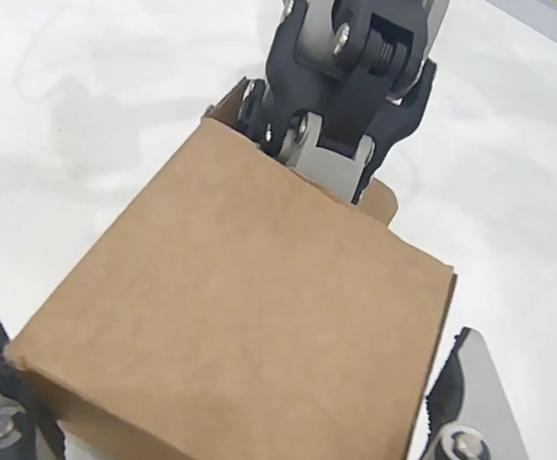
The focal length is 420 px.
Query: So how far away from us is the point at (x=220, y=364) in this picture? [cm] Round it.
Result: 9
Query: I'd like the distance from the camera to the point at (x=290, y=406). [cm] Round it.
Result: 9
Query: For the log: distance between the point at (x=290, y=406) and the point at (x=220, y=364)? [cm] Round it.
Result: 2
Query: Has the point at (x=426, y=319) got more than 20 cm of space between it and the camera?
Result: no
Query: Between the point at (x=151, y=335) and the point at (x=426, y=186), how much farther out is the latter? [cm] Round it.
Result: 20
Query: Find the depth of the point at (x=410, y=235). [cm] Round it.
Result: 25
